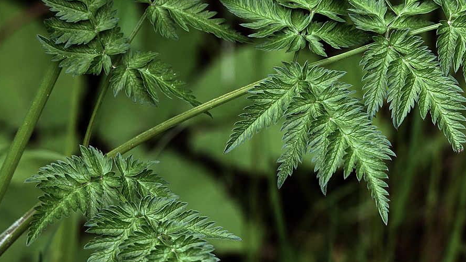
The breadth of the fern-like compound leaf seen at (317, 126) is about 5.1 cm.
